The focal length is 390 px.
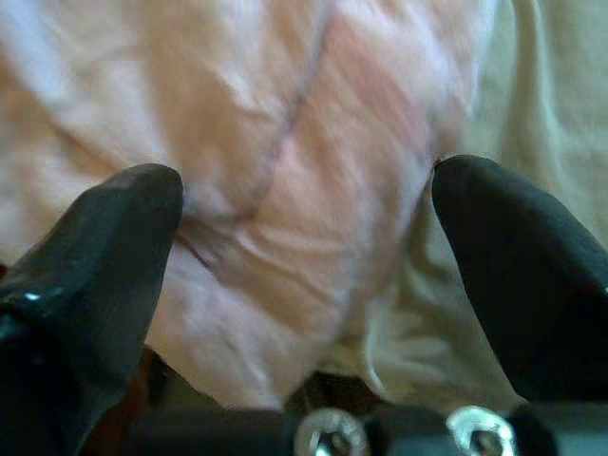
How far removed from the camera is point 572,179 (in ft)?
0.327

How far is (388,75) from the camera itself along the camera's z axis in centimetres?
8.7

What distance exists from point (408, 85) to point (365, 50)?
0.013 metres

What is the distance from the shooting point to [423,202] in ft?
0.323

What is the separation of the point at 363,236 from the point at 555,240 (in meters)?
0.047

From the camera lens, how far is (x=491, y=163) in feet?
0.274

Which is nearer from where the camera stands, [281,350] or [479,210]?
[479,210]

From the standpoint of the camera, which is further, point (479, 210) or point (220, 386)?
point (220, 386)

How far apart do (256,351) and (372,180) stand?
58mm

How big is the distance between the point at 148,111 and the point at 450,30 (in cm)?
7.7

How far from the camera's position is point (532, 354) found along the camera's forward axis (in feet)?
0.217

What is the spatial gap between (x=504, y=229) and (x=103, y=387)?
79mm

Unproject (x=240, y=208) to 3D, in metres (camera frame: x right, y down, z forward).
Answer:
(-0.016, -0.004, 0.098)

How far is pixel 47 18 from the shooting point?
4.02 inches

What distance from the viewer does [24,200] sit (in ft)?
0.338

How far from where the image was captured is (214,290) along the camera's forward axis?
10.8cm

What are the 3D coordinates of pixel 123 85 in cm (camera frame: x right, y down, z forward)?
(-4.6, -3.5, 9.7)

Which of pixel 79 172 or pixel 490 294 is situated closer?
pixel 490 294

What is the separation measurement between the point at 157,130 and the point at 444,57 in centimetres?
7.3

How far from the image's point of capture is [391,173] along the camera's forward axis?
9.7cm

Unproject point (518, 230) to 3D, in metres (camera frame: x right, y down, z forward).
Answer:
(0.039, 0.001, 0.069)
